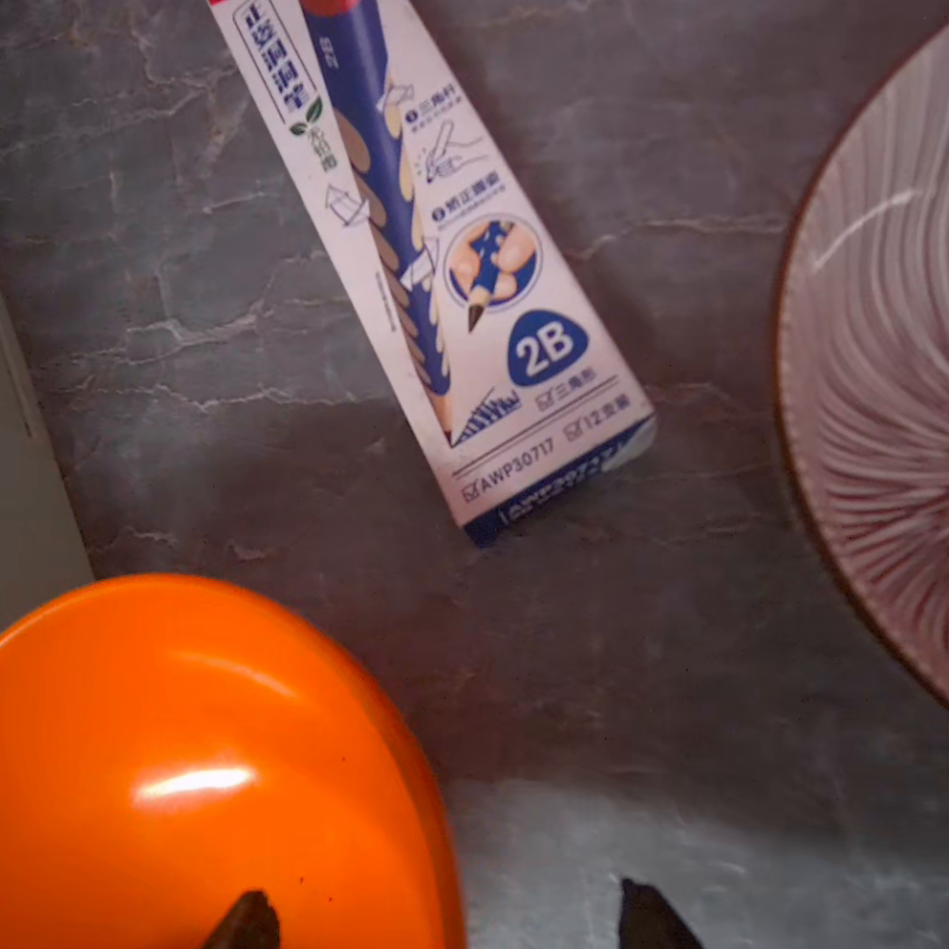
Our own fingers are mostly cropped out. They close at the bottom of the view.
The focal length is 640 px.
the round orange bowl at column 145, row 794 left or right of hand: left
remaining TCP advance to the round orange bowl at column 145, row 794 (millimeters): 42
